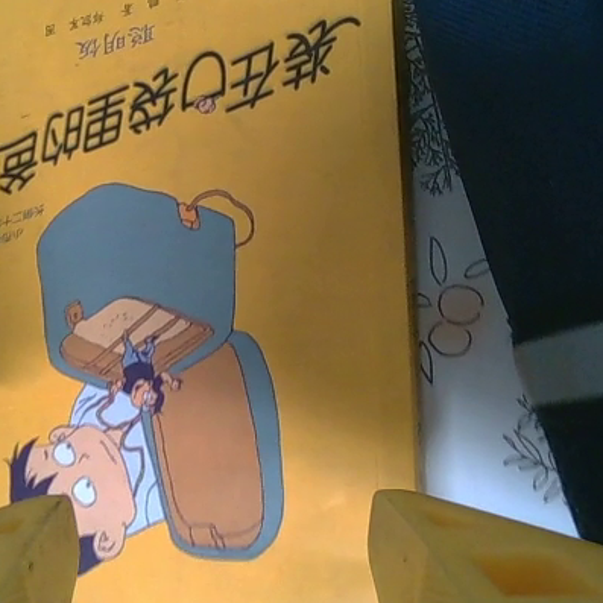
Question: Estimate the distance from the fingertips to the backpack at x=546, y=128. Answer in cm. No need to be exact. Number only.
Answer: 8

